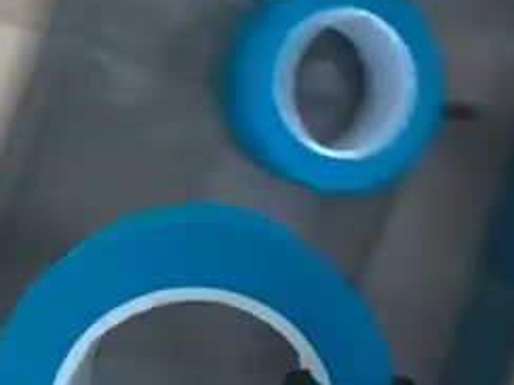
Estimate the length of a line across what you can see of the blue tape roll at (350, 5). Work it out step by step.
True span ≈ 6.4 cm
Edges: (228, 83), (443, 83)
Apparent span = 443 − 228 = 215 px
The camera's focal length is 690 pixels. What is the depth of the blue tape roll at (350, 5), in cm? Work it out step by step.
Depth = focal length × true span ÷ apparent span = 690 × 6.4 ÷ 215 = 20.5 cm
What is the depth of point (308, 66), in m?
0.222
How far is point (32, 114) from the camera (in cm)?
20.2
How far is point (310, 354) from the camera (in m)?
0.105
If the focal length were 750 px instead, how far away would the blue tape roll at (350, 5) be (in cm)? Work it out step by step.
Depth = focal length × true span ÷ apparent span = 750 × 6.4 ÷ 215 = 22.3 cm
